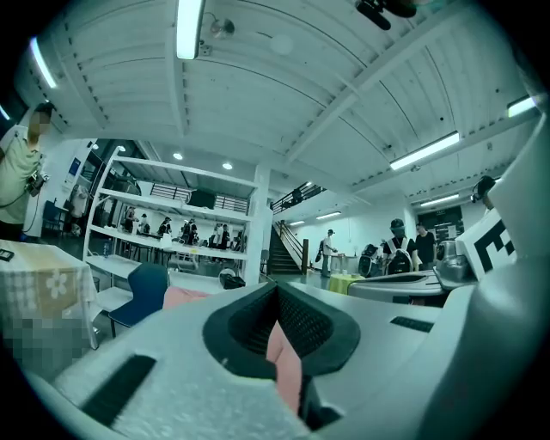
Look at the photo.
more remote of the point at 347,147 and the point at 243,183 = point at 347,147
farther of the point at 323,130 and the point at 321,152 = point at 321,152
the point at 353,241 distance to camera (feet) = 12
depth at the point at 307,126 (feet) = 5
